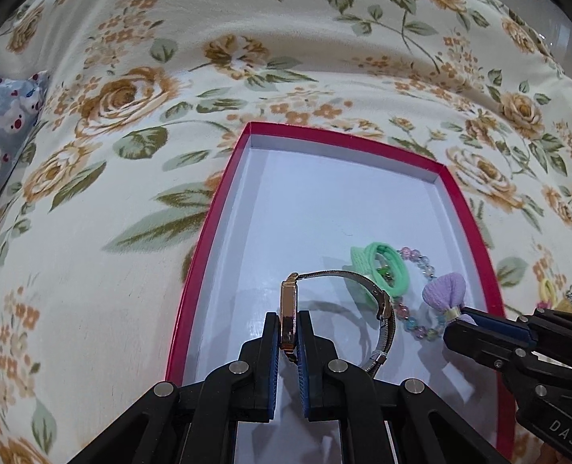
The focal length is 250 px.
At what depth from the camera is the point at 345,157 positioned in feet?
0.754

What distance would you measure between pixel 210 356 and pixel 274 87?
1.147 feet

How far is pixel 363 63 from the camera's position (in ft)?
1.140

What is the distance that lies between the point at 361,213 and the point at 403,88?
0.329 meters

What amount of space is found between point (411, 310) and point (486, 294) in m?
0.074

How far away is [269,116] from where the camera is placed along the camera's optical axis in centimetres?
27.7

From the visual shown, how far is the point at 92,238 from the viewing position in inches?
6.62

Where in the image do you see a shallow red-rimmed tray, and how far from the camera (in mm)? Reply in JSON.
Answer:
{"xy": [197, 262], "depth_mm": 128}

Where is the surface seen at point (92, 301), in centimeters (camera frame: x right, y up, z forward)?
(-14.2, -4.7, 13.4)

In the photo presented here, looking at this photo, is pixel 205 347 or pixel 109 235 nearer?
pixel 205 347

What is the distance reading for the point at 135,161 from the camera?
0.785ft

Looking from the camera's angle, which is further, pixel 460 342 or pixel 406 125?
pixel 406 125

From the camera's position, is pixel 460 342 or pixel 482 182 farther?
pixel 482 182

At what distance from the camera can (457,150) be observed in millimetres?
271

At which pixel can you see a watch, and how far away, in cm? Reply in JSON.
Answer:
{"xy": [288, 314], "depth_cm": 10.8}

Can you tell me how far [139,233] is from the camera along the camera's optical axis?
6.49 inches

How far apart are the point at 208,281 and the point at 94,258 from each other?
4.30 inches

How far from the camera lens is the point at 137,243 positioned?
0.159 metres

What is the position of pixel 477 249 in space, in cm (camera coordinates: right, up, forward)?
(16.3, -1.1, 16.3)
